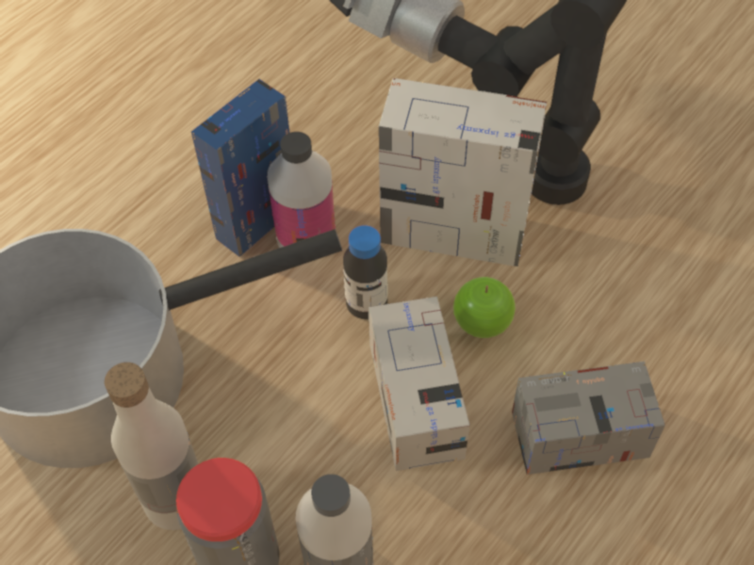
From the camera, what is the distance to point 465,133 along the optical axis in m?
0.99

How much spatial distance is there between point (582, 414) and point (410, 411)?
15.5 cm

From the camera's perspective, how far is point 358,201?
1.19 m

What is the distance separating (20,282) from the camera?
3.468ft

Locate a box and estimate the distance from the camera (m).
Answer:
[241,163], 1.047 m

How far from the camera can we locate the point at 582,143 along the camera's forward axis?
110.4 cm

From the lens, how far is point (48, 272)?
1.07 metres

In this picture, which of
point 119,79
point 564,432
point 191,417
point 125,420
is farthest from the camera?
point 119,79

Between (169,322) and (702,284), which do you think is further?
(702,284)

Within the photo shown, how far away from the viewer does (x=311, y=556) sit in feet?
2.86

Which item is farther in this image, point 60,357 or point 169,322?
point 60,357

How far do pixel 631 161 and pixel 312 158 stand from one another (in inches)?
15.29

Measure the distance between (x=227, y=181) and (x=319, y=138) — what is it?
0.722 feet

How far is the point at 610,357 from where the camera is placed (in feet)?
3.52

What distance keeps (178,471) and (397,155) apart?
0.36m

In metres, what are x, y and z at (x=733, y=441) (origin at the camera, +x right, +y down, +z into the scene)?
(0.340, 0.151, 1.022)

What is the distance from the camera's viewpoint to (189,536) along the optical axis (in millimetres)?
841

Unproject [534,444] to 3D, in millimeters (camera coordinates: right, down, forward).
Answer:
(140, 144, 950)
